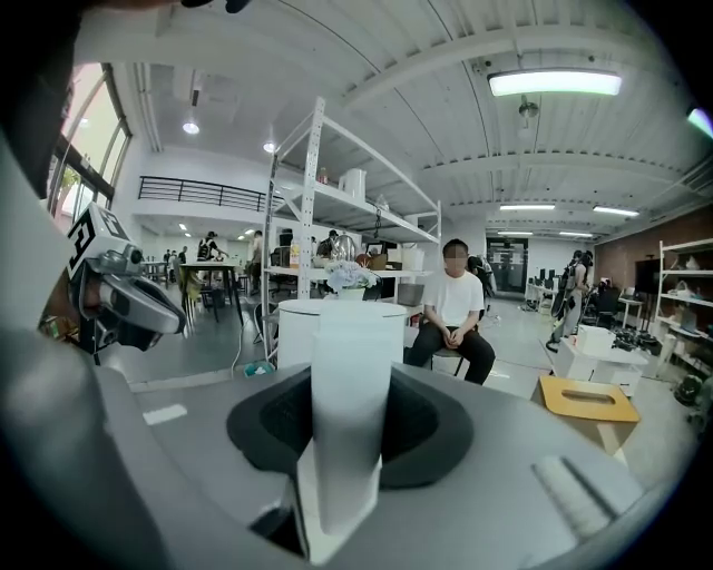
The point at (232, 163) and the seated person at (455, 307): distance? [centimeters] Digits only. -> 710.0
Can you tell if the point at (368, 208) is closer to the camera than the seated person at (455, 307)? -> Yes
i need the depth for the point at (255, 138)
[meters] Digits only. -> 3.211
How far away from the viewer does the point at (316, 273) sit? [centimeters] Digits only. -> 78.2
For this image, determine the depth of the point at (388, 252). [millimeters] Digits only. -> 1757
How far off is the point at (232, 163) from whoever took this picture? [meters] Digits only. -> 4.273
